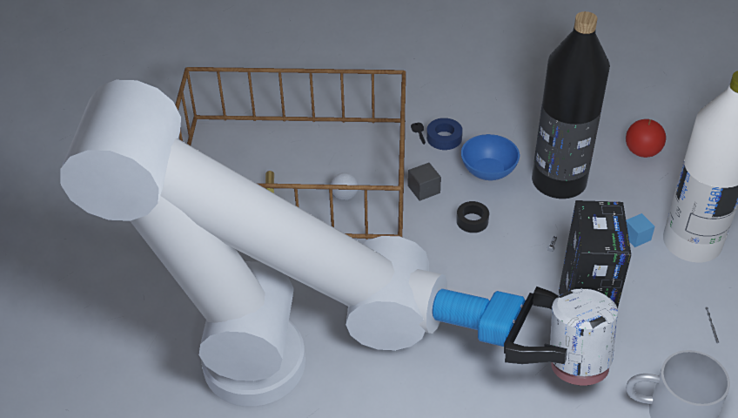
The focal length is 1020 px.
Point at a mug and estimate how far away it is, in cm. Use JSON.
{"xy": [687, 383], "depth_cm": 133.5}
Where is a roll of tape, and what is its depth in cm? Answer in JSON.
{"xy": [446, 127], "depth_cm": 170.5}
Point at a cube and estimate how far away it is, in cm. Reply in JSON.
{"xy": [424, 181], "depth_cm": 157.5}
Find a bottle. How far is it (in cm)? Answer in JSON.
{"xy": [571, 111], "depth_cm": 147.1}
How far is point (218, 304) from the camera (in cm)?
123.2
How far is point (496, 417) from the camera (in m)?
1.321
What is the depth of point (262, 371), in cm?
129.5
